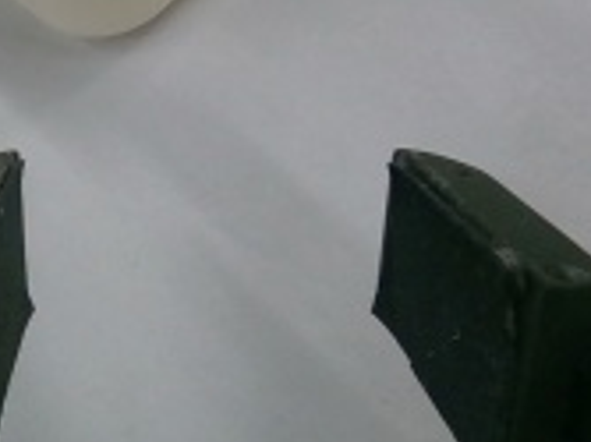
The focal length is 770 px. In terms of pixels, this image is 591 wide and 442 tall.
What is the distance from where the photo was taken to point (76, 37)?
0.20 meters

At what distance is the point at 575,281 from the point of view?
0.249 ft

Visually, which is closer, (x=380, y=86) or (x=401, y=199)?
(x=401, y=199)

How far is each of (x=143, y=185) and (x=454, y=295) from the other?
106 mm

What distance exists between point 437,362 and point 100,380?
0.09 metres

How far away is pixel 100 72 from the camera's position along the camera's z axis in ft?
0.64

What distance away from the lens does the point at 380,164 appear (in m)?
0.18

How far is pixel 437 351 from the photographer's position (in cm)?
9.2

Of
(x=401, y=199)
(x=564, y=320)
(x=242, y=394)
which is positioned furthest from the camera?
(x=242, y=394)

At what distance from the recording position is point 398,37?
19.3 cm

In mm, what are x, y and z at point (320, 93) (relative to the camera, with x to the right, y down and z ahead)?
(5, -31, 187)

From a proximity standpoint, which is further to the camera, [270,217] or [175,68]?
[175,68]

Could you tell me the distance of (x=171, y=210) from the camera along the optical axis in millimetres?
175

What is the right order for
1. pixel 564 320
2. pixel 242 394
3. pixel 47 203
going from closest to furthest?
pixel 564 320 < pixel 242 394 < pixel 47 203

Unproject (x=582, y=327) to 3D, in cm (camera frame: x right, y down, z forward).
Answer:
(2.6, 1.0, 7.7)

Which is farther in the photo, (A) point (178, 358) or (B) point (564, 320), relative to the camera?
(A) point (178, 358)

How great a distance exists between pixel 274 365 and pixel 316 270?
0.073ft

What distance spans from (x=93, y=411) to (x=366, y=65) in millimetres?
102

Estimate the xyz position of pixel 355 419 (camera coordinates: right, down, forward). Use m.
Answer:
(0.011, 0.037, 0.151)

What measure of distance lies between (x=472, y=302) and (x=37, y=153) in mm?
132

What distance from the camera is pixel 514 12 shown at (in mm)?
194

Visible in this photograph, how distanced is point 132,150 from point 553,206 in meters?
0.09

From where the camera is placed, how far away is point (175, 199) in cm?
17.6
